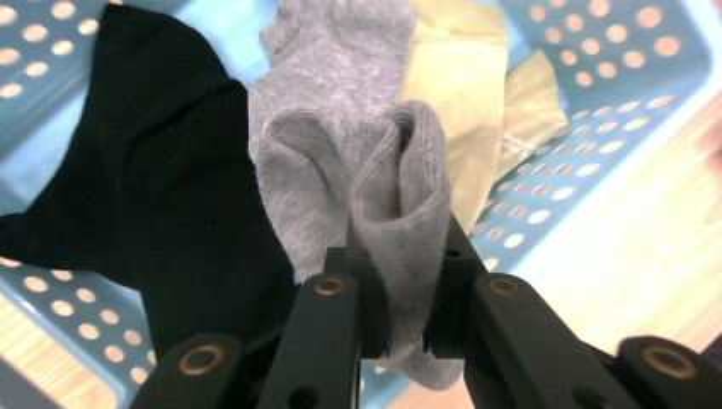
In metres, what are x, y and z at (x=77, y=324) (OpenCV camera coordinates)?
(-0.126, 0.053, 0.163)

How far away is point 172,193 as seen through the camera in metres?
0.184

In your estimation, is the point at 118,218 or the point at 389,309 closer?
the point at 389,309

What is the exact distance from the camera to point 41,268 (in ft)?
0.547

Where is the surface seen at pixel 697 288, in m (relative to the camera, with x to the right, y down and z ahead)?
(0.231, 0.058, 0.253)

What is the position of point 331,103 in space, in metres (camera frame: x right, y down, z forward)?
(-0.015, -0.051, 0.184)

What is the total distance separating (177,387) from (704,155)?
0.326 metres

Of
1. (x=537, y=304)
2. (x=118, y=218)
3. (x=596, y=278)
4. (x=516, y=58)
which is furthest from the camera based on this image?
(x=596, y=278)

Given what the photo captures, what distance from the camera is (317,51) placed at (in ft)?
0.603

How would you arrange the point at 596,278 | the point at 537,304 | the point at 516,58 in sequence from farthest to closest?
the point at 596,278 > the point at 516,58 > the point at 537,304

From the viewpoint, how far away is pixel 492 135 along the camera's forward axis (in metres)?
0.191

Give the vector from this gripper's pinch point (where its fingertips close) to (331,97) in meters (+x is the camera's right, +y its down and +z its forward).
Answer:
(-0.025, -0.061, 0.071)

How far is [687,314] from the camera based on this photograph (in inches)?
9.96

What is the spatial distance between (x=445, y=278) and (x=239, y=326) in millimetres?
152

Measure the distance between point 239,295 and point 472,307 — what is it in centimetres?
15.4

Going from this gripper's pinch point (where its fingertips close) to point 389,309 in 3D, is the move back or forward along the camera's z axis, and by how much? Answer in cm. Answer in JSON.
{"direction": "back", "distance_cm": 2.9}

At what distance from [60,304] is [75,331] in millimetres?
14

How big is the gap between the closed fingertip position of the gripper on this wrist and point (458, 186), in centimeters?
9.4

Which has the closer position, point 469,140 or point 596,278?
point 469,140

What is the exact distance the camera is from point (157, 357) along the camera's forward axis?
18.3cm

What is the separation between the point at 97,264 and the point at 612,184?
0.232 meters

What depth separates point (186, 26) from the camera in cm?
18.2

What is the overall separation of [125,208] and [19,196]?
0.059m

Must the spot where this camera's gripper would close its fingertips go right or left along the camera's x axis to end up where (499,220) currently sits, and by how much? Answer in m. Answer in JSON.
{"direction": "right", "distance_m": 0.057}

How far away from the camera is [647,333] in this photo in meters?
0.250

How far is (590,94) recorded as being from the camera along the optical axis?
0.207m

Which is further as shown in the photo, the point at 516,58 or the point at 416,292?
the point at 516,58
